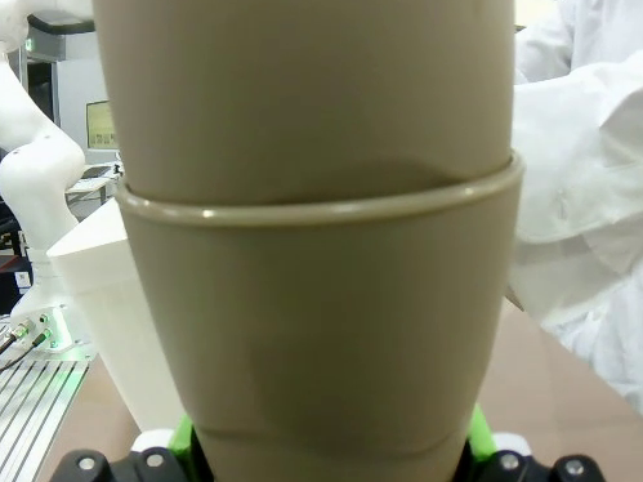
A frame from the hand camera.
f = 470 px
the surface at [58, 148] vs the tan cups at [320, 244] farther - the surface at [58, 148]
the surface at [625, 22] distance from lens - 46.5 centimetres
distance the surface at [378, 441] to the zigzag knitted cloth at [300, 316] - not in the image
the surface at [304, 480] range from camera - 8.0 centimetres
